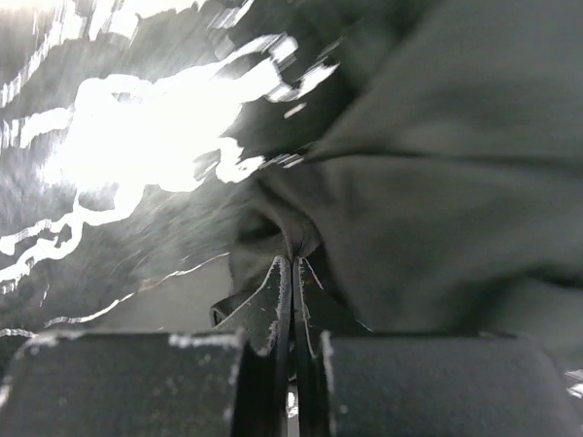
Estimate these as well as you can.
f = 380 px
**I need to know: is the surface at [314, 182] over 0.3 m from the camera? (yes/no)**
no

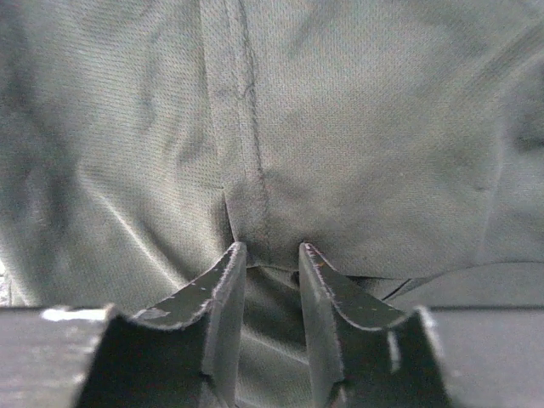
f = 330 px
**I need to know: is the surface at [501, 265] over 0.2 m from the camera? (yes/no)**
no

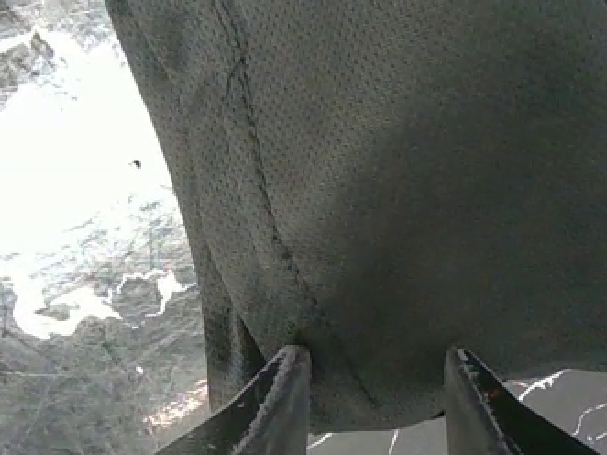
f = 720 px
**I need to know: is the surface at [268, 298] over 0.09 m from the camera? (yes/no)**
yes

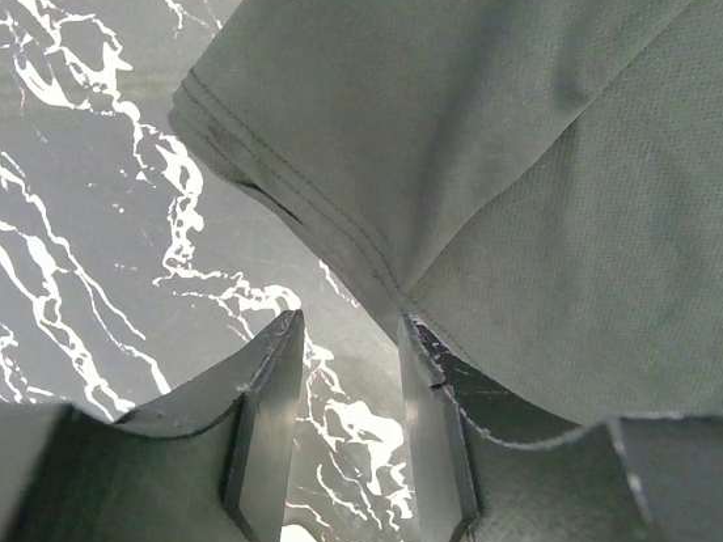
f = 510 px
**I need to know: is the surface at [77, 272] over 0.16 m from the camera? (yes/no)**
yes

